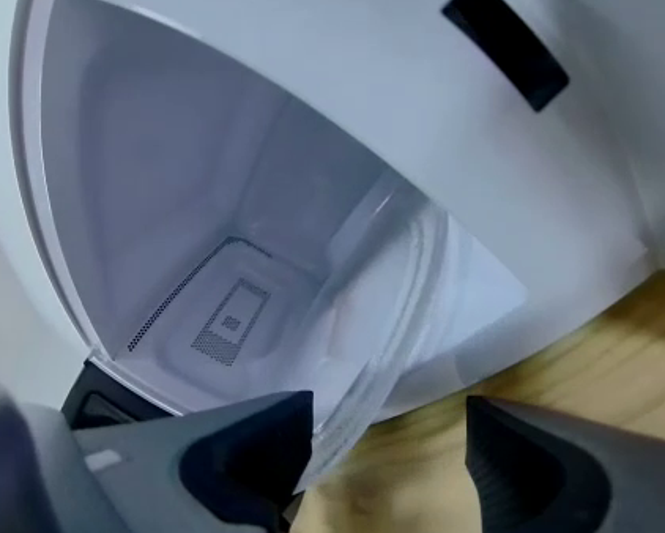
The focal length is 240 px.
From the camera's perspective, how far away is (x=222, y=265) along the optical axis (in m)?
0.381

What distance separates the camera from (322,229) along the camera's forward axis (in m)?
0.383

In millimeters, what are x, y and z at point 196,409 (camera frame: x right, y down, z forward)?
(-151, 145, 222)

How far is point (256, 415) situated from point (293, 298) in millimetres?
345

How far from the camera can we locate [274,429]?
0.210ft

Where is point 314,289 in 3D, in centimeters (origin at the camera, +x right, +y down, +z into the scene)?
(-3.2, 3.9, 41.3)

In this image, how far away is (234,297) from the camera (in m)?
0.365

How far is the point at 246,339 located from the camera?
1.091 feet

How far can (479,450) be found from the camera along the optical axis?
0.187 feet

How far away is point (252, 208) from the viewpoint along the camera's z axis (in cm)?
38.5

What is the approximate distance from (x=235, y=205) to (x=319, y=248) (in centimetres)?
15.0

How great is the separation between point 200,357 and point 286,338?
0.114m

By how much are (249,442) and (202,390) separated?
24.5cm

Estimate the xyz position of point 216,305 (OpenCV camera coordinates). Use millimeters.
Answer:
(-169, 54, 342)

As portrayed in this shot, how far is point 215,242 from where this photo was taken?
0.383 meters

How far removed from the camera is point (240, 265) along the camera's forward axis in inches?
15.69

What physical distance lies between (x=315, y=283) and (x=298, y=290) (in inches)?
1.29
